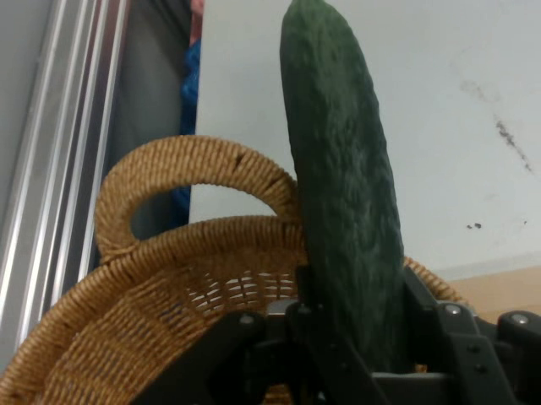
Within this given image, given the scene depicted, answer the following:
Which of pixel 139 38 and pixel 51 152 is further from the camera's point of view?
pixel 139 38

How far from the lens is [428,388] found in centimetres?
10.8

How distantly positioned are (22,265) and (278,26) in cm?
26.4

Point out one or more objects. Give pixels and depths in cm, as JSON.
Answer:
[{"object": "cucumber", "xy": [342, 177], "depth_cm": 14.6}]

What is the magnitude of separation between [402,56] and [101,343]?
26.6 centimetres

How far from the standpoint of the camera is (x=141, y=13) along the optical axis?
653 millimetres

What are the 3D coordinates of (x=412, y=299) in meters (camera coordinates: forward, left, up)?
(0.148, -0.041, -0.028)

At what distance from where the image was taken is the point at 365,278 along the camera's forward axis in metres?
0.144

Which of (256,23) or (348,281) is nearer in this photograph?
(348,281)

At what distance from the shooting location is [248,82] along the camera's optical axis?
38.5 cm

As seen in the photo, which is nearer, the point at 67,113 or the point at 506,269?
the point at 506,269

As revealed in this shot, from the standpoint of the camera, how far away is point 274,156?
0.353 metres

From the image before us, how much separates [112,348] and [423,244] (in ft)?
0.592

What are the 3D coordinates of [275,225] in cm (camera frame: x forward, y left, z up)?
(21.8, -0.2, -1.0)

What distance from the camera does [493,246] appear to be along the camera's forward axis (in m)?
0.291

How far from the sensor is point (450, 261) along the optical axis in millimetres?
294

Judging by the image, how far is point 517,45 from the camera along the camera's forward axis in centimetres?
33.4

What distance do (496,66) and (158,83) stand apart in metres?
0.450
